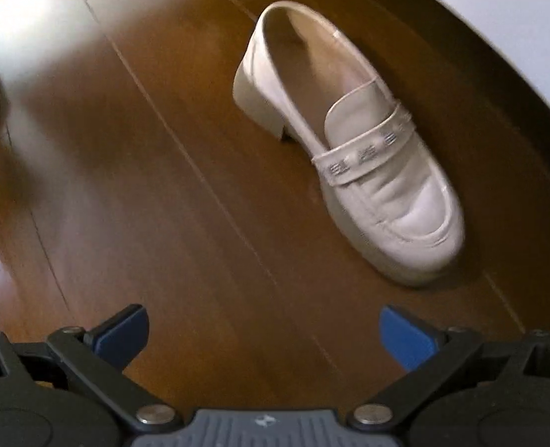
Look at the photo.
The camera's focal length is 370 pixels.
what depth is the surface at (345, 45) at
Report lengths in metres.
0.260 m.
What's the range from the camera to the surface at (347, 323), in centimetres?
25.9 cm.
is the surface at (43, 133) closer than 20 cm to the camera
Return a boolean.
False
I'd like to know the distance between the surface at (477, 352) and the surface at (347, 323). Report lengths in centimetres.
18.8 cm.
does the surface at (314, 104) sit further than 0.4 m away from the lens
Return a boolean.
False
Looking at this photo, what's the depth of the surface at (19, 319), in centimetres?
24.7 cm.
